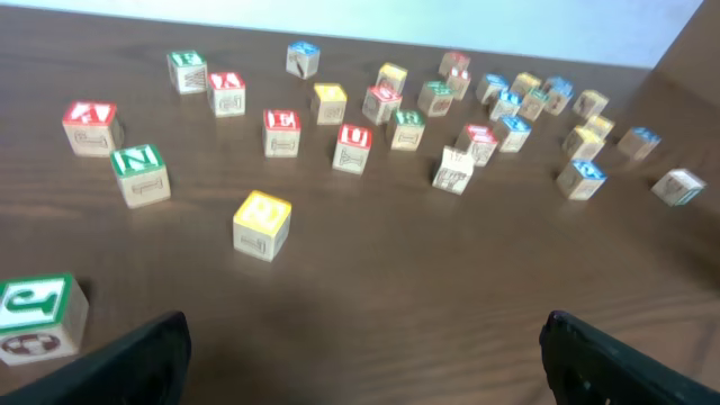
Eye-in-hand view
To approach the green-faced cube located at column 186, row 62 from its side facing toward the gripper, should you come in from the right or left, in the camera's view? right
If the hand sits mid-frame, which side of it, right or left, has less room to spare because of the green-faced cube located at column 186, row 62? left
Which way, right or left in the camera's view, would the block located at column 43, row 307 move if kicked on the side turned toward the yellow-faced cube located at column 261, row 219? left
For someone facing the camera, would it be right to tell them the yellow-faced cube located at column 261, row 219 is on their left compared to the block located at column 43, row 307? yes
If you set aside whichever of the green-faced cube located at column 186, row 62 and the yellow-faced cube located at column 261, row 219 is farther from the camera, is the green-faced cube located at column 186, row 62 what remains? no
